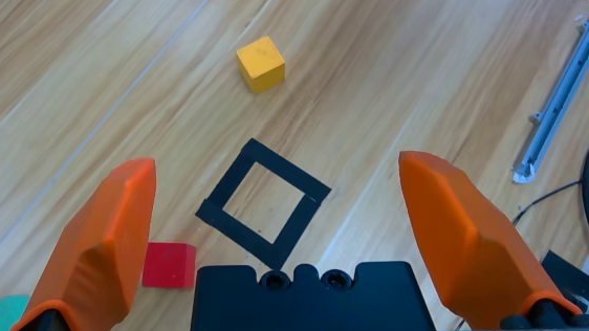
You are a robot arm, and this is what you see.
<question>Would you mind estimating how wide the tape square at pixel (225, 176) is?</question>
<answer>That'd be about 4.0 inches.</answer>
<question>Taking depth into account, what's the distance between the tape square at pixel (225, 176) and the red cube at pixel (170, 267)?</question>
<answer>My estimate is 4.4 inches.</answer>
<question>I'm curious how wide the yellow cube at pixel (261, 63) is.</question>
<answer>That'd be about 1.9 inches.</answer>
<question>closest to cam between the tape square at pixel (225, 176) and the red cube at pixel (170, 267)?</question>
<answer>That's the red cube.</answer>
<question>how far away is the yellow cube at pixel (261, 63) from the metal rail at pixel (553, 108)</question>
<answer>They're about 12.2 inches apart.</answer>
